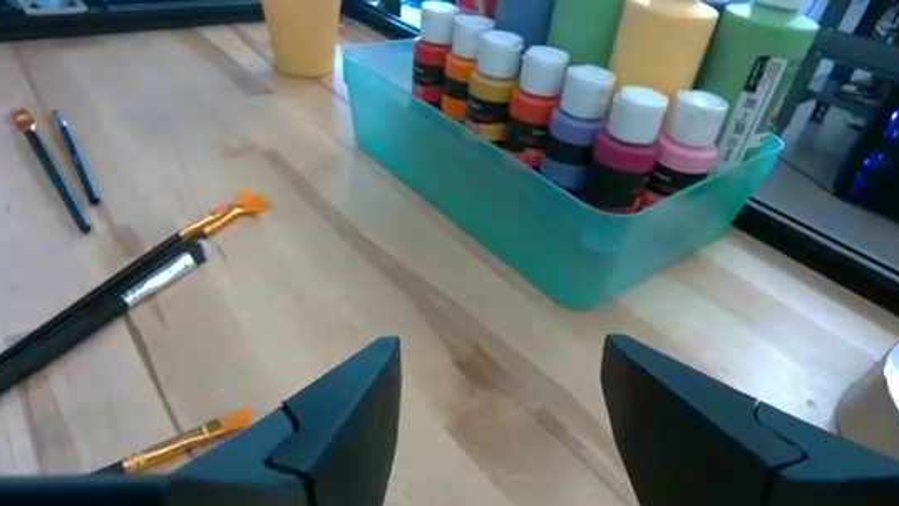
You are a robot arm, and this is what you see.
(1) If the silver ferrule is towed to the right on screen, is it being pulled toward the dark handle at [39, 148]?
Solution: no
(2) With y pointing up, when moving the mouse from the dark handle to the silver ferrule, is the vertical offset positive or negative?
Solution: negative
(3) Going straight to the silver ferrule from the dark handle, does the wrist move toward the image's right or left side?
Solution: right
